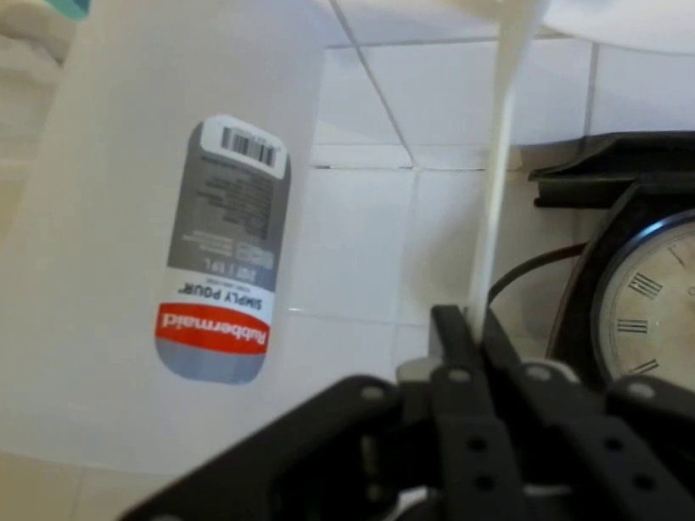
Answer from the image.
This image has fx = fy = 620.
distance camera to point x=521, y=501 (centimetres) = 8.3
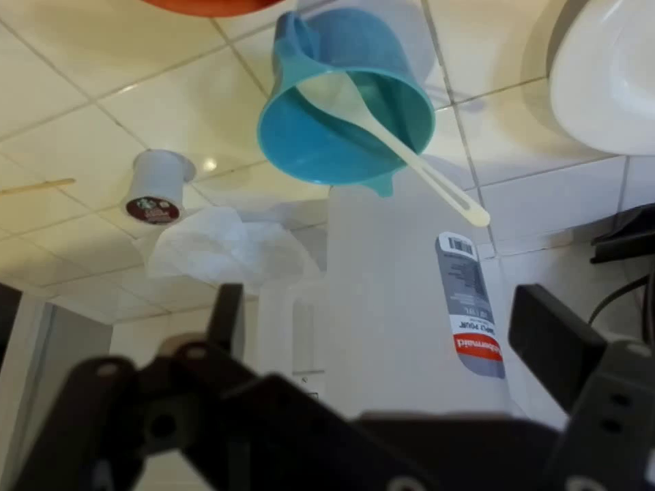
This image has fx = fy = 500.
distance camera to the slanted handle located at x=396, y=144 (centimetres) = 29.6
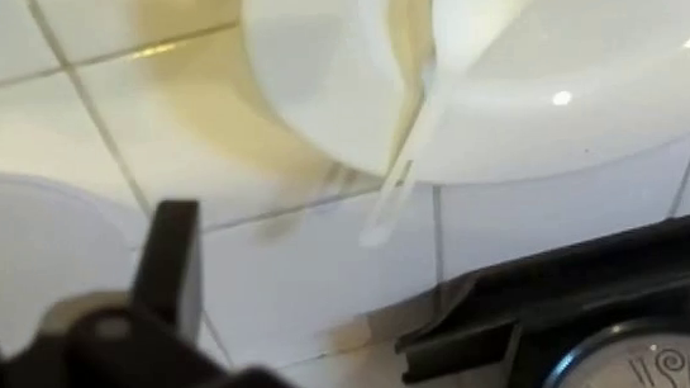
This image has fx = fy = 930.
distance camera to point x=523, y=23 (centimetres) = 29.1
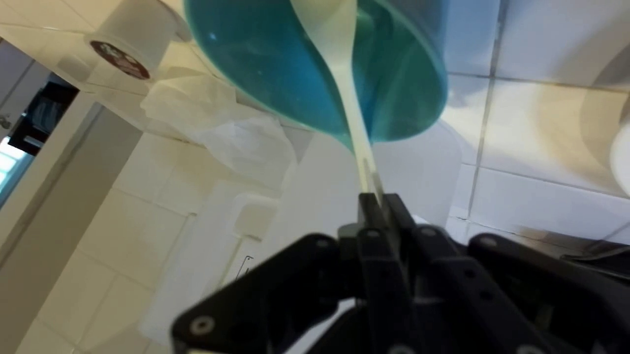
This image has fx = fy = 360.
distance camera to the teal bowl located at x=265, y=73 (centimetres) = 16.3
